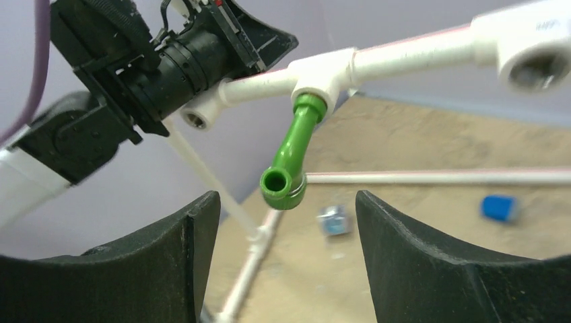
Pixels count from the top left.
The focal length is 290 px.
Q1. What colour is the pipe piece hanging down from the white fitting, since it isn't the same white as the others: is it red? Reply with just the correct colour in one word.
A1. Green

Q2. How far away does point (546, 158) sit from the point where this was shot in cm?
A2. 51.9

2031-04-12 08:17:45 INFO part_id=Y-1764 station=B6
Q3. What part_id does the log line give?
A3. The part_id in the log line is Y-1764.

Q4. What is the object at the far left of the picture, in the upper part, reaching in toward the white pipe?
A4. A black robotic gripper

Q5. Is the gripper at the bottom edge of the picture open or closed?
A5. Open

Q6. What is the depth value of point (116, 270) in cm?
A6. 6.1

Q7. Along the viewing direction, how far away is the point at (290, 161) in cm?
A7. 20.2

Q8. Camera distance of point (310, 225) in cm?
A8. 63.6

